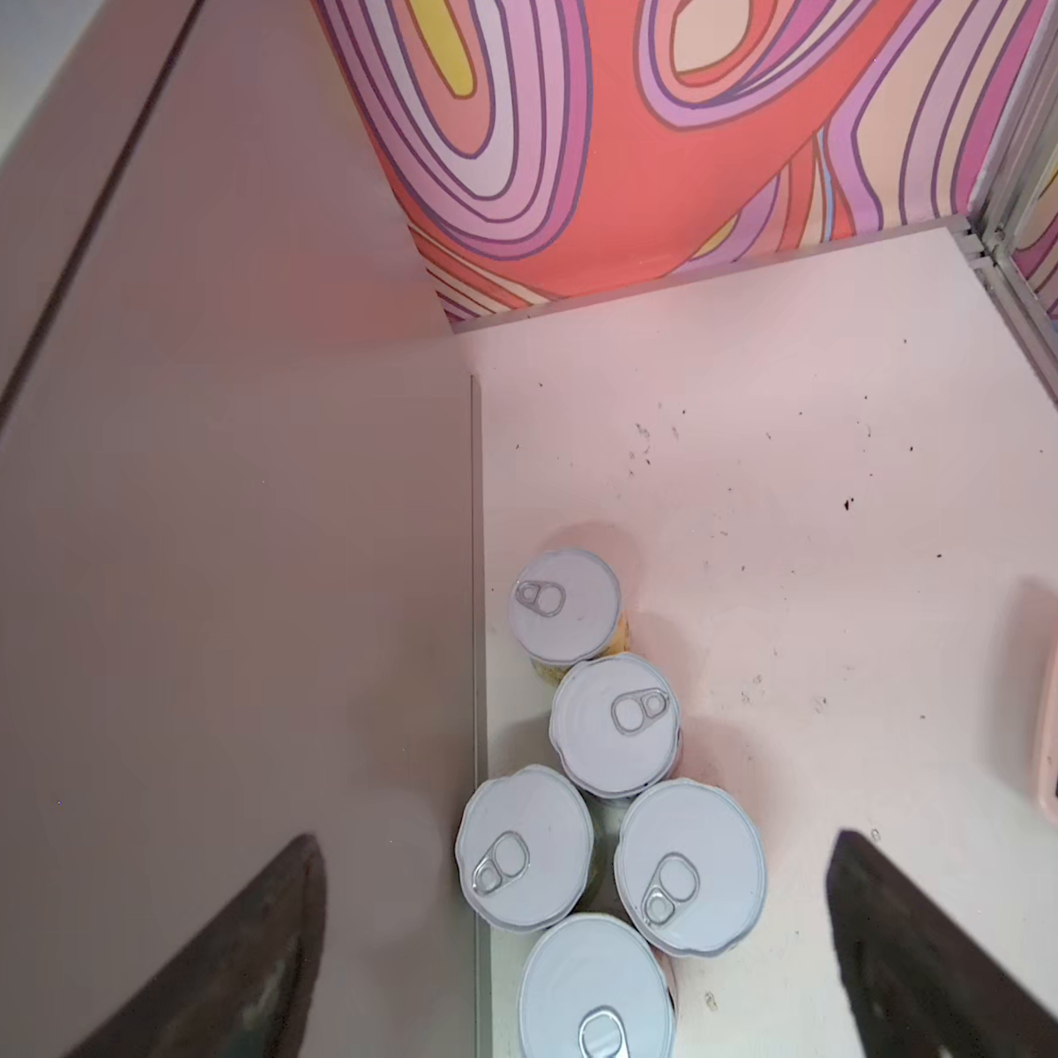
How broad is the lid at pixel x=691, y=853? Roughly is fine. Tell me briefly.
Something like 74 mm.
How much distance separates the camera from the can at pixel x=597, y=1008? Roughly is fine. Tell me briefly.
Roughly 277 mm from the viewpoint.
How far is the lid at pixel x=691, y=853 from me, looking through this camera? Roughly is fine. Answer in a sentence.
I'd say 299 mm.
